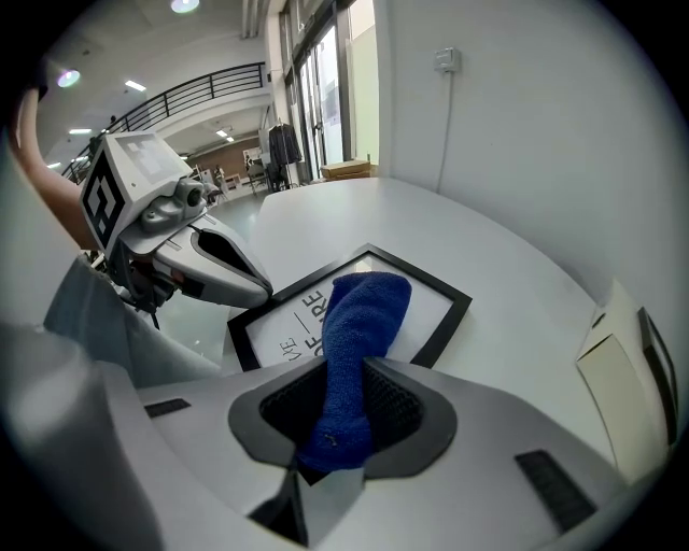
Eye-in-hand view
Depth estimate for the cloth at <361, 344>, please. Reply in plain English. Its depth is about 0.102m.
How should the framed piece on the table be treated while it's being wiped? Wipe it gently without pressing hard, and keep it steady so it doesn't slide off the table.
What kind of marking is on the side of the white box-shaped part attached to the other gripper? A black and white square marker
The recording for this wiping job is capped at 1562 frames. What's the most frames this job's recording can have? 1562 frames
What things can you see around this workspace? There's a white table, a blue cloth, a black-edged frame with lettering, a second gripper, a railing and some hanging clothes.
